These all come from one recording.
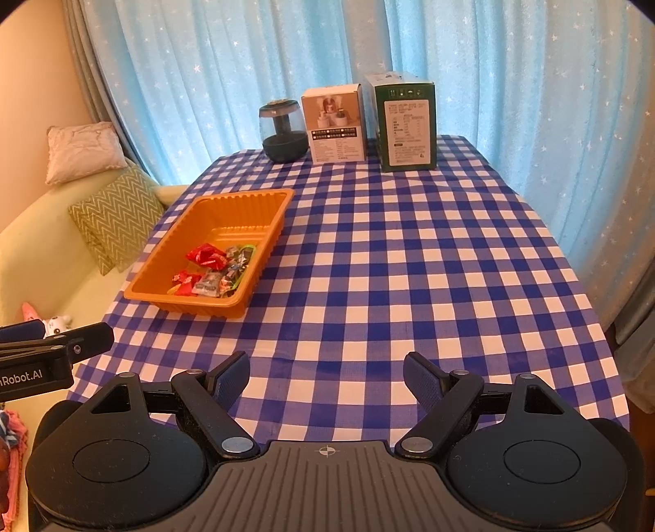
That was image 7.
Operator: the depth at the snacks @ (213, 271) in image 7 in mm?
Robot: 455 mm from the camera.
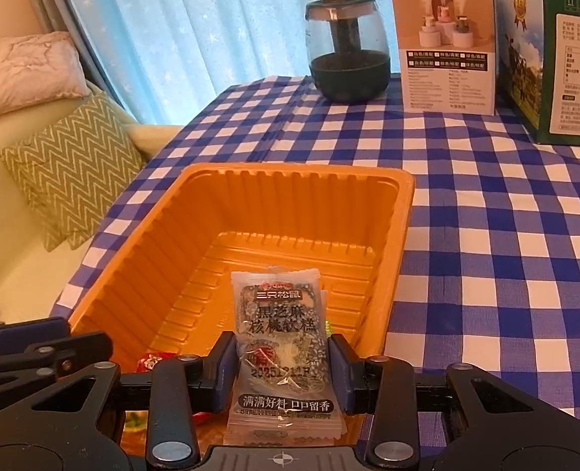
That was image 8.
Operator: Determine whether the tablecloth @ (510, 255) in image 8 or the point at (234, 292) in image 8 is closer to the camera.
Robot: The point at (234, 292) in image 8, I think.
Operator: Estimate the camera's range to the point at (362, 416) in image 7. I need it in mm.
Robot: Looks like 295 mm.
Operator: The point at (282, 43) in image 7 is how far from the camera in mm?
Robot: 766 mm or so.
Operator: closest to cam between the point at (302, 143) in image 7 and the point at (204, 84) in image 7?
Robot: The point at (302, 143) in image 7 is nearer the lens.
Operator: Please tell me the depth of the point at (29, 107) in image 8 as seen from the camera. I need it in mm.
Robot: 990 mm.
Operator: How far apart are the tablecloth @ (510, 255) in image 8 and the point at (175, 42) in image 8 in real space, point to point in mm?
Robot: roughly 1108 mm
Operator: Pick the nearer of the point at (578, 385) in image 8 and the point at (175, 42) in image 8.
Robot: Pretty sure it's the point at (578, 385) in image 8.
